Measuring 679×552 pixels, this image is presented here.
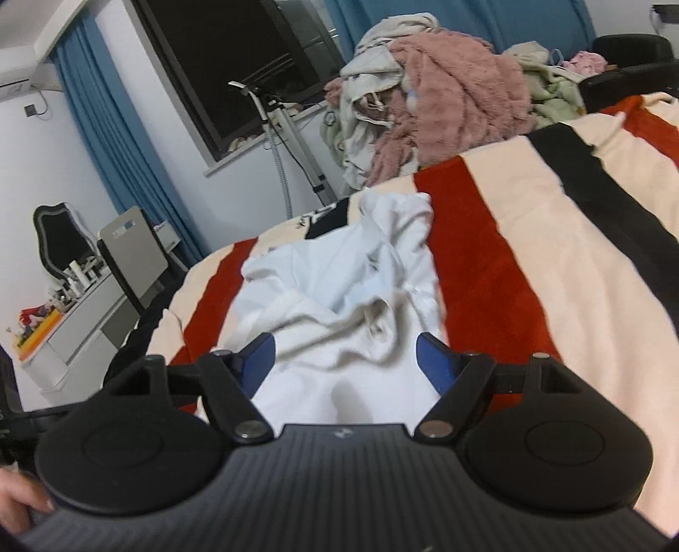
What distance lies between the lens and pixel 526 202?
0.343m

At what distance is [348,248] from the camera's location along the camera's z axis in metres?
0.365

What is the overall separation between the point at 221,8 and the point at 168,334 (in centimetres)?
183.6

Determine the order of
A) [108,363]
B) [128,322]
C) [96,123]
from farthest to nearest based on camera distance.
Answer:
[96,123] > [128,322] > [108,363]

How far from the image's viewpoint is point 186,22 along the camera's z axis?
129.5 cm

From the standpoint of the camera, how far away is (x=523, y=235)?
305mm

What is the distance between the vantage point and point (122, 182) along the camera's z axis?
1621mm

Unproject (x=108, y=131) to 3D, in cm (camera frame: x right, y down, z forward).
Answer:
(-150.9, -84.0, 145.4)

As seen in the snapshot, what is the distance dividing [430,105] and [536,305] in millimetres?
830

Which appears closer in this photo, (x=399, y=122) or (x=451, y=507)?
(x=451, y=507)

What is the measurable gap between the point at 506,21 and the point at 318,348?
174.5cm

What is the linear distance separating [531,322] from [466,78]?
0.921m

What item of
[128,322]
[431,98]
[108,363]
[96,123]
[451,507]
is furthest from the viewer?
[96,123]

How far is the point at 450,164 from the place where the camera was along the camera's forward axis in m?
0.485

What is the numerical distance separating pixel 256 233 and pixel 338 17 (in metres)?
1.311

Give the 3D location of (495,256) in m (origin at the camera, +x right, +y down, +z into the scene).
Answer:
(0.152, -0.008, 0.297)

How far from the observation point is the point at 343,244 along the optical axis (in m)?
0.375

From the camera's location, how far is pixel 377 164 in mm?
1095

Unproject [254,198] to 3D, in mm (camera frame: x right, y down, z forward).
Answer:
(-529, -379, 1760)

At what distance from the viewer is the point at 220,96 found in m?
1.567

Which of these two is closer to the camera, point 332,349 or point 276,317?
point 332,349

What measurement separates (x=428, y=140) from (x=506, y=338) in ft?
2.714

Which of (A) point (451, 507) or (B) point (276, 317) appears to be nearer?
(A) point (451, 507)
